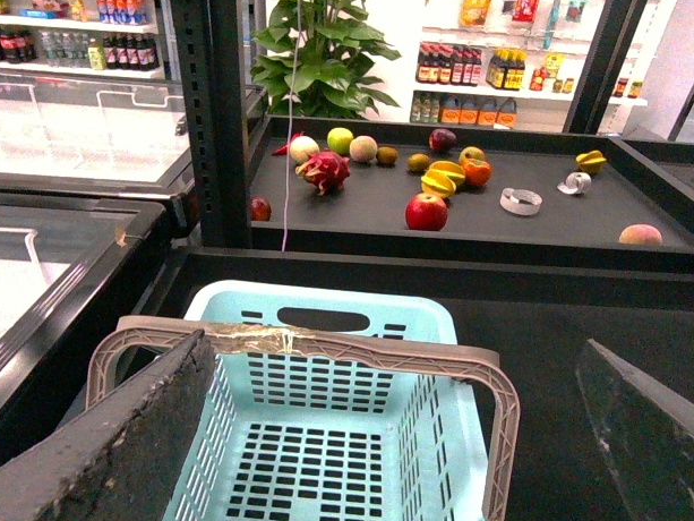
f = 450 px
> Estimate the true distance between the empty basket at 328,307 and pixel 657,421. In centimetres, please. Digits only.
46.4
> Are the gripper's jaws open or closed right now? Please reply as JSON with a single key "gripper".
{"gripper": "open"}
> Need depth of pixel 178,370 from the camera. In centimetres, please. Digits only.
8.2
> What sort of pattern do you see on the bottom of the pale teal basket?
The bottom of the basket has a grid of rounded rectangular slots.
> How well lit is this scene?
Brightly lit, especially the background shelves
